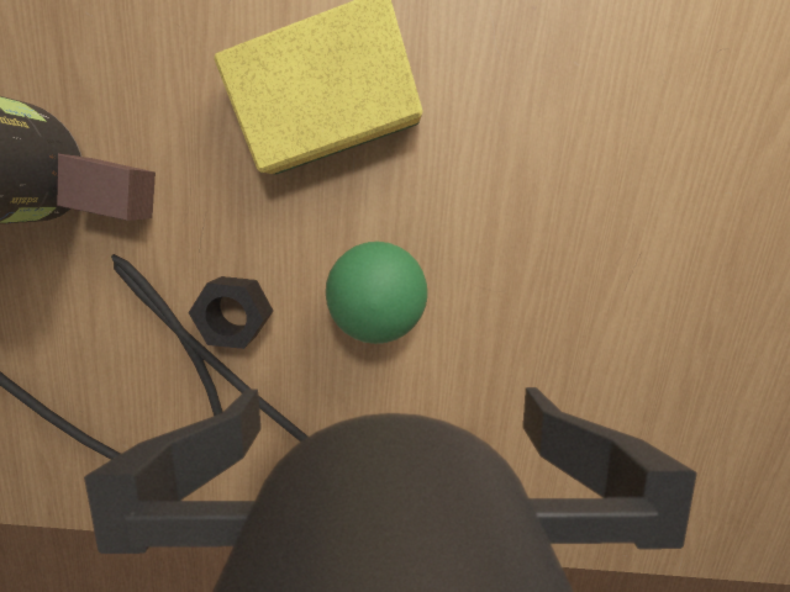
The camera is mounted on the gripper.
how far to the block at (105, 188) from the fingertips
Answer:
193 millimeters.
Is the ball left or right of the gripper, and by how much?
Answer:
7 millimeters to the left or so.
how far the point at (16, 270) from gripper fingers
Answer:
261 millimeters in a straight line.
How far sideways must you move the gripper to be aligned with the nut?
Answer:
109 millimeters to the left to line up with the nut.
In the gripper frame, what is the left/right and up/down move toward the sponge at (321, 85)?
Answer:
You'd go 35 millimeters to the left and 136 millimeters up.
Where is the point at (775, 250) left-right relative to the gripper fingers, and how far?
Answer:
236 millimeters to the right to line up with the point at (775, 250).
distance left right from fingers to the point at (649, 558)?
Answer:
It's 195 millimeters to the right.
How far away along the pointing direction is the nut from the gripper fingertips?
Answer:
96 millimeters in the pointing direction.
